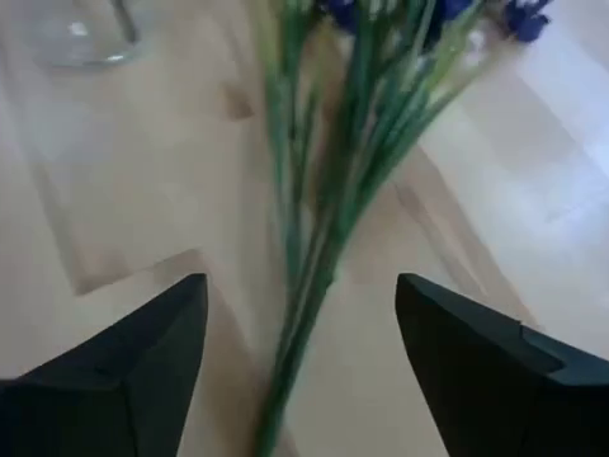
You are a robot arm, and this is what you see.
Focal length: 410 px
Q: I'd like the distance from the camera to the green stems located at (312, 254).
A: Somewhere near 153 mm.
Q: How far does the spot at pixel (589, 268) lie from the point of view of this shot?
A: I'd say 175 mm.
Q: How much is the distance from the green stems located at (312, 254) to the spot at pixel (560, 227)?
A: approx 107 mm
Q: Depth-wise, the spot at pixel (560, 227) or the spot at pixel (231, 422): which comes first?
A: That would be the spot at pixel (231, 422).
